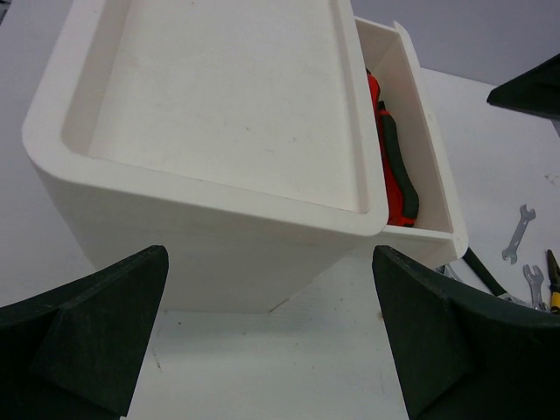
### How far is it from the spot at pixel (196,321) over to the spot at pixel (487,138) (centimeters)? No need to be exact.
67 cm

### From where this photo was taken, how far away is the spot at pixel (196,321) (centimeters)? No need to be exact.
38 cm

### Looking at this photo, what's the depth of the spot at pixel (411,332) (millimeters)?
107 mm

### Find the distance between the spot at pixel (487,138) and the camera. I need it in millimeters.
699 mm

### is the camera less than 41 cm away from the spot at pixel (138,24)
Yes

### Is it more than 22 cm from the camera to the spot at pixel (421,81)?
Yes

